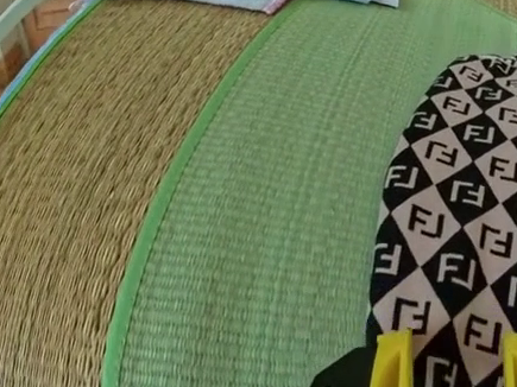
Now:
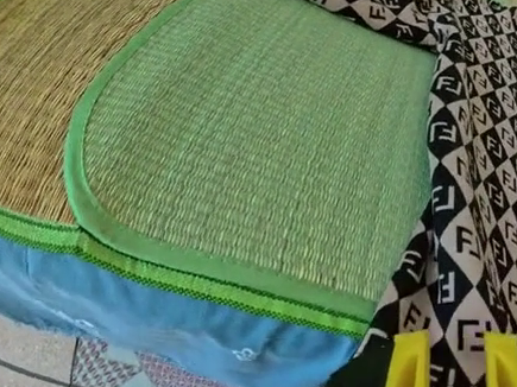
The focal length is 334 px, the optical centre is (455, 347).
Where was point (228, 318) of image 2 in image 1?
out of view
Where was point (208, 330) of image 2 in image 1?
out of view
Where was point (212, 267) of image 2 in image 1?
out of view
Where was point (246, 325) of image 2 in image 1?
out of view
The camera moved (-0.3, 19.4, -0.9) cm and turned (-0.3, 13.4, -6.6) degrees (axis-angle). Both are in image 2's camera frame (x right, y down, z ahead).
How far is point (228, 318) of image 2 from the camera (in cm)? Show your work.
In image 1: out of view, so can't triangulate
Estimated depth ≈ 18.5 cm
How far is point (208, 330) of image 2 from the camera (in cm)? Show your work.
In image 1: out of view, so can't triangulate
Estimated depth ≈ 18.9 cm
